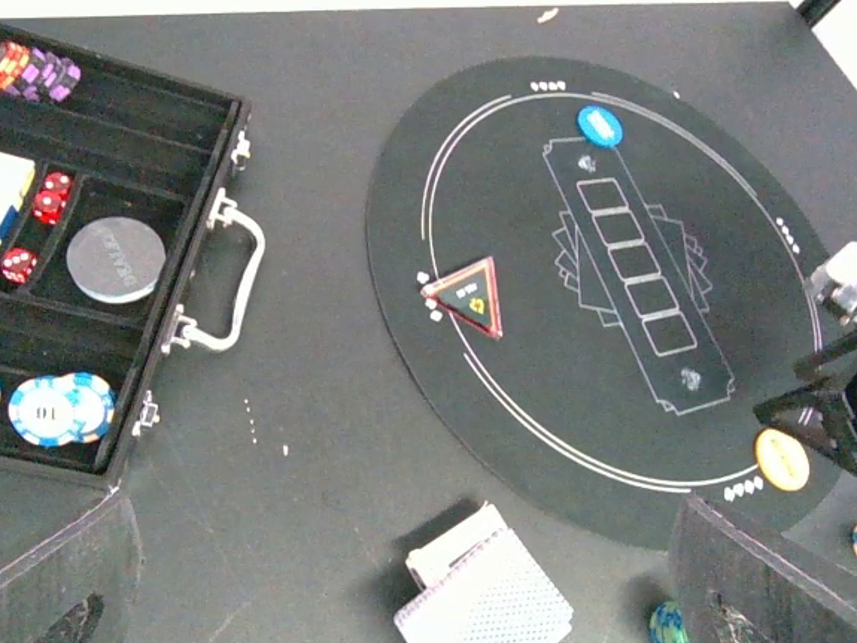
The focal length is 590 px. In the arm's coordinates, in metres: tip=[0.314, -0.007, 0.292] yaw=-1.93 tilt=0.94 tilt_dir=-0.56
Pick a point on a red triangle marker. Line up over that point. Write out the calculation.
Red triangle marker: at (467, 294)
Going straight down, the gripper lands at: (282, 596)
Gap right in the picture ≈ 0.120 m
Gap up in the picture ≈ 0.215 m
Picture right, in the arm's axes = (cos(yaw), sin(yaw)) = (cos(-1.93), sin(-1.93)) = (-0.352, -0.936)
Picture up, in the arm's axes = (-sin(yaw), cos(yaw)) = (0.936, -0.352)
Move = gap right · picture right + gap up · picture up = 0.120 · (-0.352, -0.936) + 0.215 · (0.936, -0.352) = (0.159, -0.188) m
Goal = tip + move = (0.314, -0.007) + (0.159, -0.188) = (0.473, -0.195) m
Distance to move = √(0.159² + (-0.188)²) = 0.246 m
Lined up before moving (within 0.02 m)? 0.246 ≥ 0.02, so no
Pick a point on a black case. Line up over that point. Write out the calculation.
Black case: at (155, 145)
Going straight down, the gripper lands at: (282, 596)
Gap right in the picture ≈ -0.121 m
Gap up in the picture ≈ 0.290 m
Picture right, in the arm's axes = (cos(yaw), sin(yaw)) = (cos(-1.93), sin(-1.93)) = (-0.352, -0.936)
Picture up, in the arm's axes = (-sin(yaw), cos(yaw)) = (0.936, -0.352)
Move = gap right · picture right + gap up · picture up = -0.121 · (-0.352, -0.936) + 0.290 · (0.936, -0.352) = (0.314, 0.011) m
Goal = tip + move = (0.314, -0.007) + (0.314, 0.011) = (0.628, 0.004) m
Distance to move = √(0.314² + 0.011²) = 0.314 m
Lined up before moving (within 0.02 m)? 0.314 ≥ 0.02, so no
